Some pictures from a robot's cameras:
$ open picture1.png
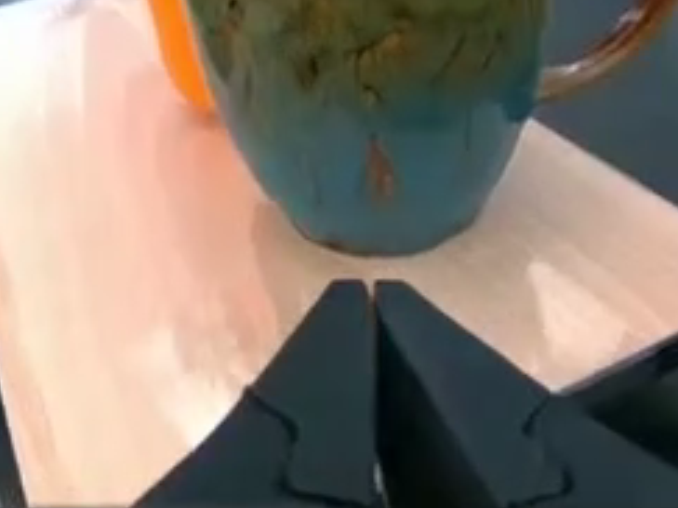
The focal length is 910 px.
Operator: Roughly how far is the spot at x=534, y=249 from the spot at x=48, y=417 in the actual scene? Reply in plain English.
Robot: The distance from the spot at x=534, y=249 to the spot at x=48, y=417 is 0.144 metres.
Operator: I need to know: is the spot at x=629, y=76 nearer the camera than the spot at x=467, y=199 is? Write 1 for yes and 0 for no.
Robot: 0
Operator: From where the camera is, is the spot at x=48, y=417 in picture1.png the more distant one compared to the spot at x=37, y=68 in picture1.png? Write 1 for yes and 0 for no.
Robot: 0
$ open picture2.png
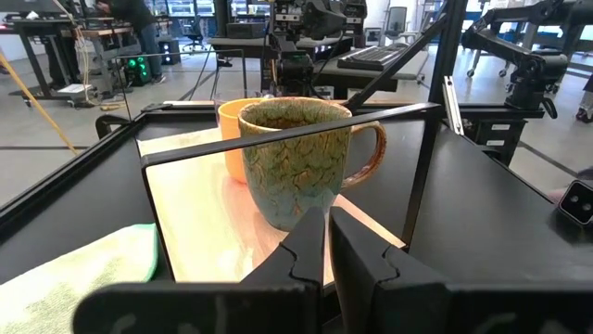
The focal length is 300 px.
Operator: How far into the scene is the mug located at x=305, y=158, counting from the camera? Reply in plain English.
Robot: The estimated depth of the mug located at x=305, y=158 from the camera is 0.244 metres.
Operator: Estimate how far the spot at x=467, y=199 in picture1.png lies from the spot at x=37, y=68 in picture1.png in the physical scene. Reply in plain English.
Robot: The estimated distance from the spot at x=467, y=199 in picture1.png to the spot at x=37, y=68 in picture1.png is 0.262 metres.
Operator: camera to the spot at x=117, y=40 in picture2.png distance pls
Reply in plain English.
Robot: The spot at x=117, y=40 in picture2.png appears at a camera distance of 3.826 metres.
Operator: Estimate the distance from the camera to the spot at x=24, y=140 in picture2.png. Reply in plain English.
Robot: From the lens, the spot at x=24, y=140 in picture2.png is about 2.668 metres away.
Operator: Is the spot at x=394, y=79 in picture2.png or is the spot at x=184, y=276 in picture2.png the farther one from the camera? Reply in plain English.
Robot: Of the spot at x=394, y=79 in picture2.png and the spot at x=184, y=276 in picture2.png, the one with the larger depth is the spot at x=394, y=79 in picture2.png.
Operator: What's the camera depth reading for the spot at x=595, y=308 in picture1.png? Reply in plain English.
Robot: The spot at x=595, y=308 in picture1.png sits 0.246 metres from the camera.
